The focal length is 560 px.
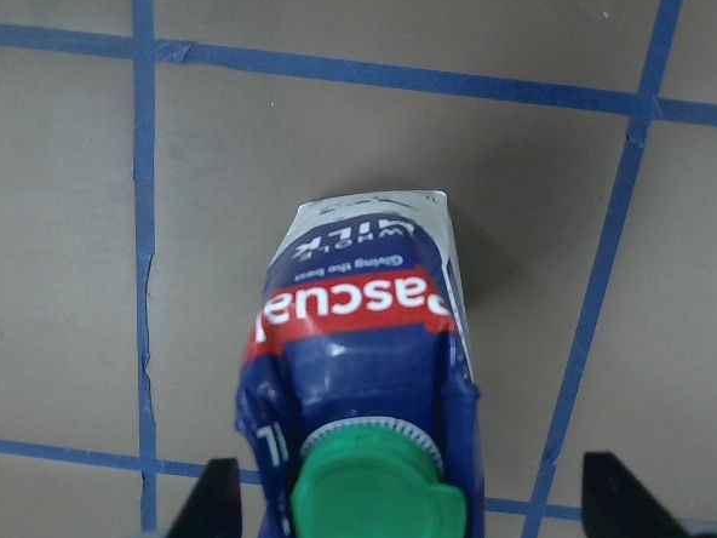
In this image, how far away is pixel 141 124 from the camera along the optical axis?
0.277 meters

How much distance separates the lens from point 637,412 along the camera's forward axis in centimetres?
31.8

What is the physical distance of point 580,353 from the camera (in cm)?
30.7

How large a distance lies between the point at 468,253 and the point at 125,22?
199 mm

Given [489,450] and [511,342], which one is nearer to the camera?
[511,342]

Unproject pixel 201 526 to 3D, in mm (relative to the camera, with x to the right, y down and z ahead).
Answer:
(-32, 52, 115)

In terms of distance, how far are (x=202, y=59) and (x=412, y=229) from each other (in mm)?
164

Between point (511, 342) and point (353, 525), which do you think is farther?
point (511, 342)

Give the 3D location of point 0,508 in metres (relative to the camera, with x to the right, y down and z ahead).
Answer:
(-0.231, 0.155, 0.365)

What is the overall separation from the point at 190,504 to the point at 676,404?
290 mm

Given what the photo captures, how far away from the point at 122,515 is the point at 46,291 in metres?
0.155

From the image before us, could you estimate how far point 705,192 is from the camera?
27.4 centimetres

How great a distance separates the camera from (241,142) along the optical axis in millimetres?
278

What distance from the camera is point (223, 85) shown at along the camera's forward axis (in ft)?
0.883

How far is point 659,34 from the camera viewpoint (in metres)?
0.251

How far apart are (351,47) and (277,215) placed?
0.089m

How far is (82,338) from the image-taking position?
319 mm

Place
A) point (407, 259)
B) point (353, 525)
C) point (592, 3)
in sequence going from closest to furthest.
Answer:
point (353, 525) < point (407, 259) < point (592, 3)

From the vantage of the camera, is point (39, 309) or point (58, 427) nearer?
point (39, 309)

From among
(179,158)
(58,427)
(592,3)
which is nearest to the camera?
(592,3)

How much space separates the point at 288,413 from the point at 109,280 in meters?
0.224

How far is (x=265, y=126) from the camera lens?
0.901 ft

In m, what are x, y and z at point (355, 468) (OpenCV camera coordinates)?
(-0.001, 0.039, 0.110)
